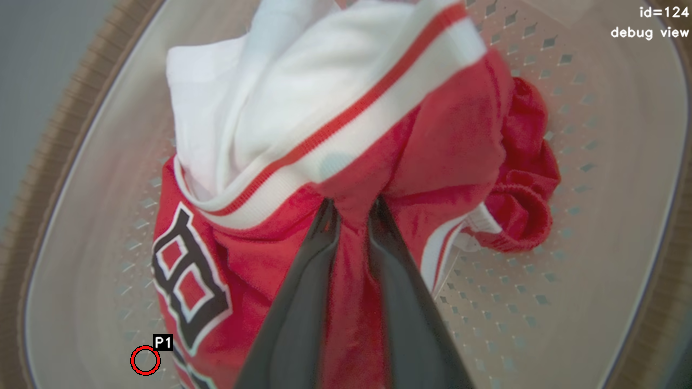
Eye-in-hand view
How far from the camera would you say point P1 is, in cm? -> approx. 14.8 cm
